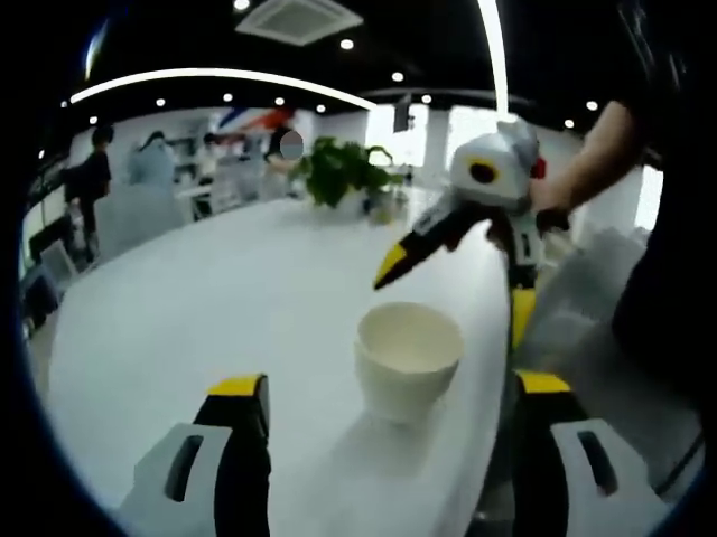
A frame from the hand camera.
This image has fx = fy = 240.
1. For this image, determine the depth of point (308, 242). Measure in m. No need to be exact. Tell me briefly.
Estimated at 0.6m.
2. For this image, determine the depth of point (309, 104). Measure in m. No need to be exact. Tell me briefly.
Estimated at 4.8m.
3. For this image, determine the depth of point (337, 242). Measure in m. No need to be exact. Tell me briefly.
Estimated at 0.6m.
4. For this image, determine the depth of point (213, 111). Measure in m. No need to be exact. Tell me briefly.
Estimated at 3.0m.
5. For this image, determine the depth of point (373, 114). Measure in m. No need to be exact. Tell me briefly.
Estimated at 4.8m.
